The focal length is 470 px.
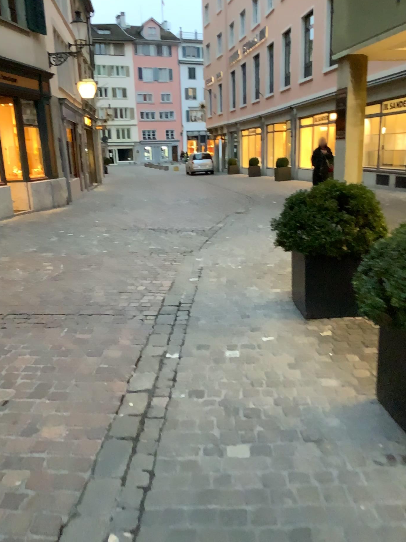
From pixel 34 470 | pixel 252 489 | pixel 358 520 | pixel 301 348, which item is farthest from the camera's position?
pixel 301 348

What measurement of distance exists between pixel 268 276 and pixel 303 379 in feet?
7.29

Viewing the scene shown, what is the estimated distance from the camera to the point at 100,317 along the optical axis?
3732mm

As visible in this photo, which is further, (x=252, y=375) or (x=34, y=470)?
(x=252, y=375)

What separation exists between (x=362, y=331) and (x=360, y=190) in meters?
1.07

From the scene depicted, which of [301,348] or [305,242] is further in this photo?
[305,242]

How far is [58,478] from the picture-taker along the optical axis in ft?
6.21

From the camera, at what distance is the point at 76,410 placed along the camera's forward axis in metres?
2.40

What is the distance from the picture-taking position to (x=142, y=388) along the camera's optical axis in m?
2.64

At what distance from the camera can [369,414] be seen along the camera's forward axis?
7.42 ft

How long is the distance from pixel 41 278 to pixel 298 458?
371cm

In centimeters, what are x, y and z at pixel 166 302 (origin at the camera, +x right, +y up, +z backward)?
(-32, -28, -409)

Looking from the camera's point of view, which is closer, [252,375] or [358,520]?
[358,520]

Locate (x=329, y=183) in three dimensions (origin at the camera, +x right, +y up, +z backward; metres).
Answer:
(0.99, 0.68, -3.62)

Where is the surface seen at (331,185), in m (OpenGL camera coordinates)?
(1.00, 0.66, -3.61)

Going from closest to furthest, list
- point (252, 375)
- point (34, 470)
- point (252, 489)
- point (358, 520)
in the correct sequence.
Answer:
point (358, 520) → point (252, 489) → point (34, 470) → point (252, 375)

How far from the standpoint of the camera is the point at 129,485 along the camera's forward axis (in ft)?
6.14

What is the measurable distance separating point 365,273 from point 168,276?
3.01 metres

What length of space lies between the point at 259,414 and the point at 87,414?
86cm

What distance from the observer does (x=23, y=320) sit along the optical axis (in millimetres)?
3707

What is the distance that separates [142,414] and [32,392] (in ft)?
2.20

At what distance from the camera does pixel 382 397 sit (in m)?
2.19

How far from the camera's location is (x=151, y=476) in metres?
1.92
